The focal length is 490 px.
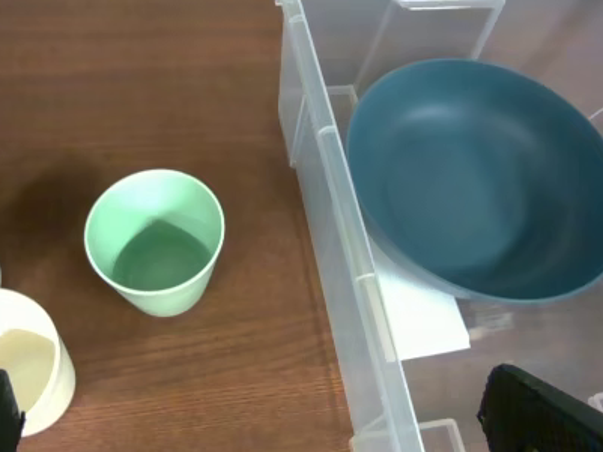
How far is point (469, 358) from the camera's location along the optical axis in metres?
0.35

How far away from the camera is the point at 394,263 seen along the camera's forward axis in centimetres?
37.6

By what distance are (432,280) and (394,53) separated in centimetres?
19.6

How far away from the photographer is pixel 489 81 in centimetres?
41.3

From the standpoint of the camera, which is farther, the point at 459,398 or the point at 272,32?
the point at 272,32

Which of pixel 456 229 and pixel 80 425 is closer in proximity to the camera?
pixel 80 425

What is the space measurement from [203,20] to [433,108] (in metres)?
0.23

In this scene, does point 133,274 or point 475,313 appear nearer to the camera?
point 133,274

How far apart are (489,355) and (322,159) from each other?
20.7 centimetres

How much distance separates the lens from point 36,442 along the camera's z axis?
0.28 meters

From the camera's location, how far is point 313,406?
32.1cm

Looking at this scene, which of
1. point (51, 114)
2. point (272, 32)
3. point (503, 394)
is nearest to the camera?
point (503, 394)

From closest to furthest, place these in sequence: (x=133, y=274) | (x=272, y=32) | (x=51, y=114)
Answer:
1. (x=133, y=274)
2. (x=51, y=114)
3. (x=272, y=32)

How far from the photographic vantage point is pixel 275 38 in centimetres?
46.5

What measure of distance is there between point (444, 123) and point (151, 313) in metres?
0.29

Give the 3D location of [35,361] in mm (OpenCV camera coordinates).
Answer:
(-169, 86, 296)

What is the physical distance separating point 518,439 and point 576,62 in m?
0.42

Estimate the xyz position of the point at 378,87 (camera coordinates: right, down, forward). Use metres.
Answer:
(0.058, -0.107, 0.384)

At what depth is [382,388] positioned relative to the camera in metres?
0.19

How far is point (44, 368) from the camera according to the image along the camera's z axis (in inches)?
11.67

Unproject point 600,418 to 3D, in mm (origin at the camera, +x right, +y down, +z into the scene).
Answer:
(43, 28, 75)

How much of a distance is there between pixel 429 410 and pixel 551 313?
0.12 metres

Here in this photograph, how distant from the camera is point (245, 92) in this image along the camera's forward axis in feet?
1.41
